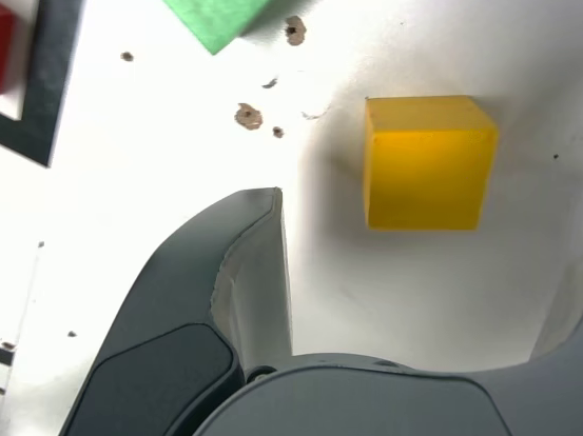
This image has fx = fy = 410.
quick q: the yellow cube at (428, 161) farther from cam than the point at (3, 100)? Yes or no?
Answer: No.
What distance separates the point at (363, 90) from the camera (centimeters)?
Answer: Around 17.0 cm.
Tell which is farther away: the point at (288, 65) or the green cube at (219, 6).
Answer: The point at (288, 65).
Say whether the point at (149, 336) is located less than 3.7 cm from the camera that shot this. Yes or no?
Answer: No.
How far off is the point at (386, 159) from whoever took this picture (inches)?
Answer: Around 5.3 in.
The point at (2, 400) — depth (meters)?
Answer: Around 0.324 m.
